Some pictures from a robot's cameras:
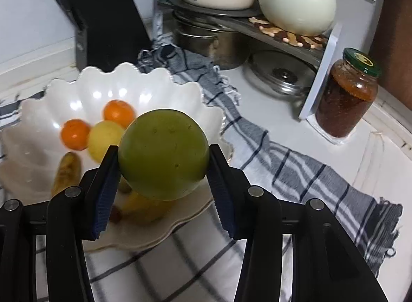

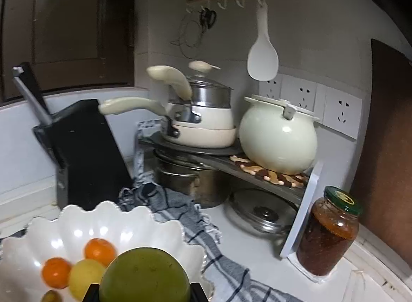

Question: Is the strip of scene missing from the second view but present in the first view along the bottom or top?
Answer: bottom

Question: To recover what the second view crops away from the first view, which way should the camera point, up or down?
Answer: down

